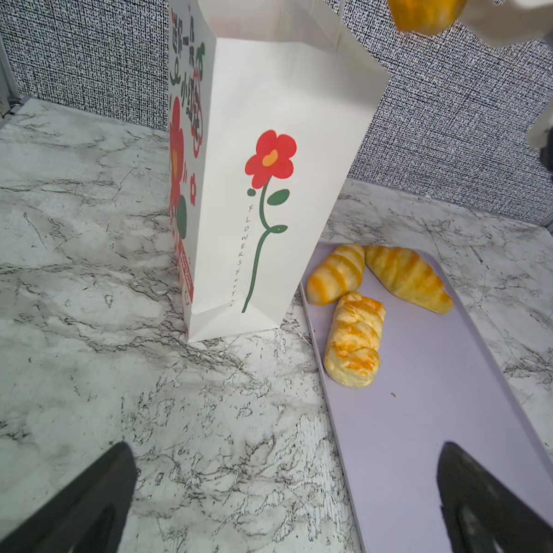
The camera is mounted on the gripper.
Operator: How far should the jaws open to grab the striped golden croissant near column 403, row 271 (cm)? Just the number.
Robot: 6
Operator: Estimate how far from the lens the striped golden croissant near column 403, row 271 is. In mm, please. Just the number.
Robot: 445
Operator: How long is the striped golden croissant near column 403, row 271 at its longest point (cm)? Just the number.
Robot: 13
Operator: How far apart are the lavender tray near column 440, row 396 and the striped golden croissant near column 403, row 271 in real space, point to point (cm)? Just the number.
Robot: 16
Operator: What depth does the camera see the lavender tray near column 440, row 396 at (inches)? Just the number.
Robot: 15
